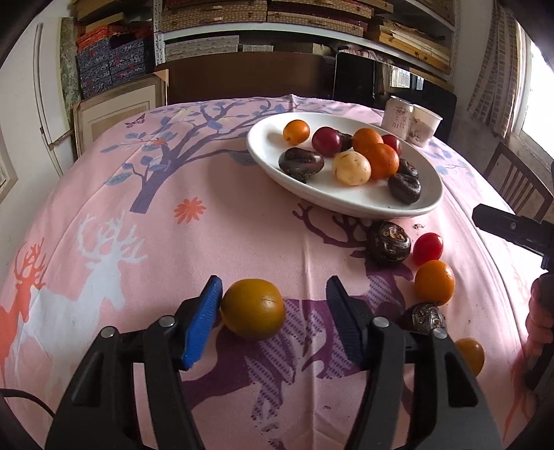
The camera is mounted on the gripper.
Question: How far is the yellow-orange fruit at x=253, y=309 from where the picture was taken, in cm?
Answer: 10.1

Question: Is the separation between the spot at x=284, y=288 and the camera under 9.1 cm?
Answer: no

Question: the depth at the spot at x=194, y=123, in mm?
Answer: 348

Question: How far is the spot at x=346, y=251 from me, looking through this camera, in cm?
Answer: 16.8

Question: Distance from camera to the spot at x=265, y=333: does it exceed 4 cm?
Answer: yes

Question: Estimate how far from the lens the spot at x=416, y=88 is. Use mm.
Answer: 1511

